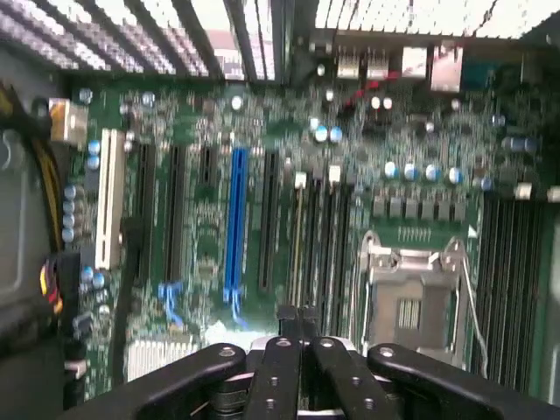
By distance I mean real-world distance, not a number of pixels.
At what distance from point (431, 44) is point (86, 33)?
186 millimetres

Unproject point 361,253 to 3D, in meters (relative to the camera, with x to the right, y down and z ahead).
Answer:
(0.054, 0.026, 0.227)

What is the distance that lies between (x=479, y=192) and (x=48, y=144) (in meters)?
0.28

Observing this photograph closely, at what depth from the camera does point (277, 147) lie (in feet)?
0.75

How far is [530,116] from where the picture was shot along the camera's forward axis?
0.23 metres

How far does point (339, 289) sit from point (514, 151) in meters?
0.15

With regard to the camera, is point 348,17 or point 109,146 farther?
point 109,146

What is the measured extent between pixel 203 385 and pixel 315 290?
143mm

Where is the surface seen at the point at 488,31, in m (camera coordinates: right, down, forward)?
(0.111, -0.097, 0.181)

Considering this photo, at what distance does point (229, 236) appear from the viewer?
0.725 feet

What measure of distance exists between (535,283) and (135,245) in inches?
10.20

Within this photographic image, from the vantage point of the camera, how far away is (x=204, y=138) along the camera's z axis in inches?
8.98

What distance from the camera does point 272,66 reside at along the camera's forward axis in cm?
19.8

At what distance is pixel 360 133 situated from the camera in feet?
0.74

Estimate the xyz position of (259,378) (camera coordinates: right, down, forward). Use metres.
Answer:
(-0.005, 0.041, 0.086)

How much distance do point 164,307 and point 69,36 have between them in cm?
16.7

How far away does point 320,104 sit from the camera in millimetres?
227

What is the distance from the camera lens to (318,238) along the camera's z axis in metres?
0.23

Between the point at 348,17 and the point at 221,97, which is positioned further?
the point at 221,97

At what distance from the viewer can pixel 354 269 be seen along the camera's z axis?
0.23m

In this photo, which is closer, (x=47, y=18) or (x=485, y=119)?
(x=47, y=18)
